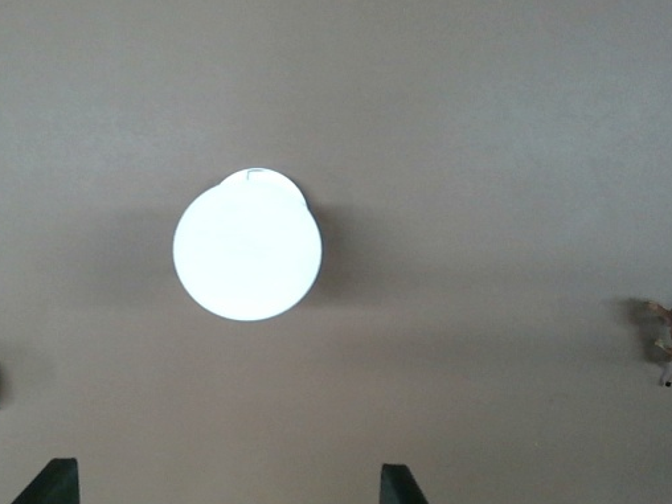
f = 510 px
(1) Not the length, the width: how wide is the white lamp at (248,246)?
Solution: Around 11.7 centimeters across.
